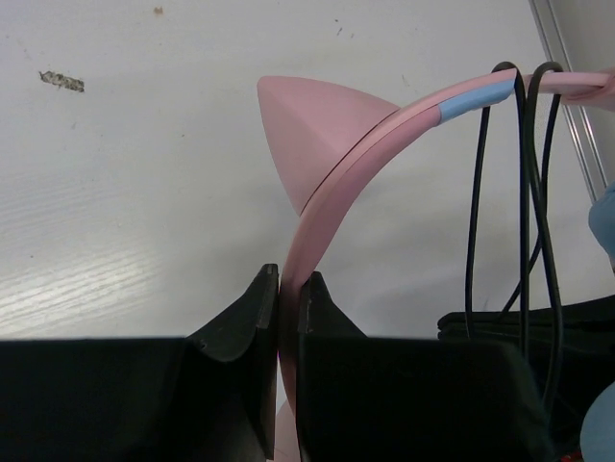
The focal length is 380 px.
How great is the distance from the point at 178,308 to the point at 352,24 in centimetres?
32.7

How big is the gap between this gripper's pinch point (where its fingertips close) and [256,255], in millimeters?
185

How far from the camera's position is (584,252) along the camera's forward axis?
47.5 centimetres

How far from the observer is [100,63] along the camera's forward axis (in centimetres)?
30.3

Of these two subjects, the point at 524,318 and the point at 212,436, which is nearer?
the point at 212,436

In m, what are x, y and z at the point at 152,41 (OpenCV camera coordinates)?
(-0.132, -0.164, 0.319)

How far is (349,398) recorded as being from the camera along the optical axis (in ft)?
0.10

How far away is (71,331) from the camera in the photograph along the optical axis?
0.28 metres

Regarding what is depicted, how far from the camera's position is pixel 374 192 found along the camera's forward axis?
37.8cm

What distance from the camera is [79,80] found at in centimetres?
29.7

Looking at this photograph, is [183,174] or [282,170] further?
[183,174]

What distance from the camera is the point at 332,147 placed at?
0.12 m

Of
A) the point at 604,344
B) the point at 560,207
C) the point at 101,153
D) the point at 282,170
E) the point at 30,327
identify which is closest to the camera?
the point at 282,170

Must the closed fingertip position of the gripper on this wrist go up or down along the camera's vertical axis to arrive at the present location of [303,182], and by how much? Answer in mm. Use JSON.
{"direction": "up", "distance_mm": 34}

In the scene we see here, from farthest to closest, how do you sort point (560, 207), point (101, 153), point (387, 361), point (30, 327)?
point (560, 207) → point (101, 153) → point (30, 327) → point (387, 361)

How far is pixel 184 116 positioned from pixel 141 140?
0.133 ft

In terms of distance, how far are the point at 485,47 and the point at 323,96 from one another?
0.43 m

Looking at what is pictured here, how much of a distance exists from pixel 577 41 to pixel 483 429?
2.291ft

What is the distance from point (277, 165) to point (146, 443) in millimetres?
111

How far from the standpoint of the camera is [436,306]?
15.34 inches

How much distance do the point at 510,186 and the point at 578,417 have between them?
311mm

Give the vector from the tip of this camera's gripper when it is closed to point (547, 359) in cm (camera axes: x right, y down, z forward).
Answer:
(12.7, 4.6, 3.8)

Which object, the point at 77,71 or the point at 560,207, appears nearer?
the point at 77,71

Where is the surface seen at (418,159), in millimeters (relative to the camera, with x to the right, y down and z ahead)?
(118, -80, 400)

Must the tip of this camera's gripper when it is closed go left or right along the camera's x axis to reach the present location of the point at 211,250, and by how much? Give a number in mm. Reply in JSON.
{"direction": "left", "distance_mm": 74}

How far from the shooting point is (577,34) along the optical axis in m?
0.54

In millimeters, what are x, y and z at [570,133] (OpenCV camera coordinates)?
(345, -133, 490)
